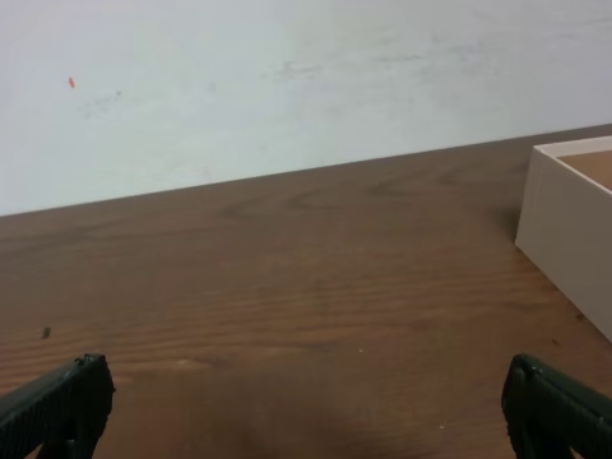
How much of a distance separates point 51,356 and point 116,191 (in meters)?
0.310

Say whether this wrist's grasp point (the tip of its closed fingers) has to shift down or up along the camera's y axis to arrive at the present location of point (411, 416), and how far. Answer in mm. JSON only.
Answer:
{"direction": "down", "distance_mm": 88}

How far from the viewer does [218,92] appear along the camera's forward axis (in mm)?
551

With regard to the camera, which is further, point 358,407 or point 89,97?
point 89,97

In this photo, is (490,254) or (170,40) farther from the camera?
(170,40)

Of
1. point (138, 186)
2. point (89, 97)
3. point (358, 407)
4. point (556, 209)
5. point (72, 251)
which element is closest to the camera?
point (358, 407)

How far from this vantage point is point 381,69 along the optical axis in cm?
56.3

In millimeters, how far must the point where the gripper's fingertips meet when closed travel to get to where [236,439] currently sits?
204

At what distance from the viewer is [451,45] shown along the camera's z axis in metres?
0.558

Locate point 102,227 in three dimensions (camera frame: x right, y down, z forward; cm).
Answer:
(-26.5, -0.3, 53.4)

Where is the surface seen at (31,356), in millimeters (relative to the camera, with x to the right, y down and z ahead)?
(-237, 109, 349)

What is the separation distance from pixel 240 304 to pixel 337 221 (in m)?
0.164

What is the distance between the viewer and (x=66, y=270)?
1.503ft

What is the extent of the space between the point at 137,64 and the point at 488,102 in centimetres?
49.1

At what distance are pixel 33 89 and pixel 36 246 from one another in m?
0.200

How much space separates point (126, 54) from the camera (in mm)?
513

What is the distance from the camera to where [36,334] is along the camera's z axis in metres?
0.372

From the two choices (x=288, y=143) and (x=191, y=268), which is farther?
(x=288, y=143)

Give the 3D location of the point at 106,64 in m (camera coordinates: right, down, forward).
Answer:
(-0.252, -0.208, 0.516)

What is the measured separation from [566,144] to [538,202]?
0.057 meters

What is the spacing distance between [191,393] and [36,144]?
447 mm

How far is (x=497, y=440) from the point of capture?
0.250 metres

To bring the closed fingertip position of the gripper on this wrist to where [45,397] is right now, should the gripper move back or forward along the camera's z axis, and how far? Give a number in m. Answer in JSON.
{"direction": "back", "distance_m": 0.023}

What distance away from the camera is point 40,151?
1.834 ft

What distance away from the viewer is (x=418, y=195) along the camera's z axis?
1.703 ft

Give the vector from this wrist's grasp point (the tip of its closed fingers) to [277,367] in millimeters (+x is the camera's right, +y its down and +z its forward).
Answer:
(-20, 71, 218)

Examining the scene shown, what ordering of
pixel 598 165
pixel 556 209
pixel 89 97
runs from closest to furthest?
pixel 556 209 → pixel 598 165 → pixel 89 97
